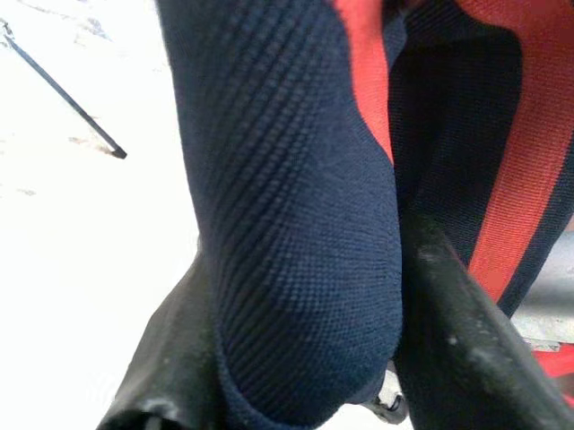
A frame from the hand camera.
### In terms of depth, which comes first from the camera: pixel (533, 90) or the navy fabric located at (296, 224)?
The navy fabric located at (296, 224) is closer to the camera.

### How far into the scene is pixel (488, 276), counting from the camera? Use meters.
0.093 m.

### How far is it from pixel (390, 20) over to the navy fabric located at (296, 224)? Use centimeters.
Just about 4.3 cm.

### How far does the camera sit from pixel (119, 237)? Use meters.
Close to 0.811 m.

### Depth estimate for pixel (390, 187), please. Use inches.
2.5 in or so.

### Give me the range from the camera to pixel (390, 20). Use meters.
Close to 0.065 m.

